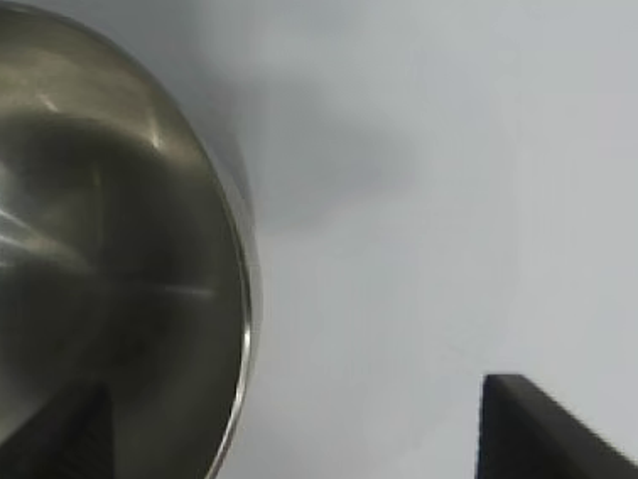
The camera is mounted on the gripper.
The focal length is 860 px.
What's the camera's distance to the bowl at (21,282)?
(a) 46 centimeters
(b) 84 centimeters
(c) 14 centimeters
(d) 25 centimeters
(d) 25 centimeters
Compute the depth of the point at (581,321) in camera coordinates.
(a) 23 centimeters
(b) 42 centimeters
(a) 23 centimeters
Identify whichever of the point at (497,275) and the point at (97,393) lies farther from the camera.
(a) the point at (97,393)
(b) the point at (497,275)
(b) the point at (497,275)
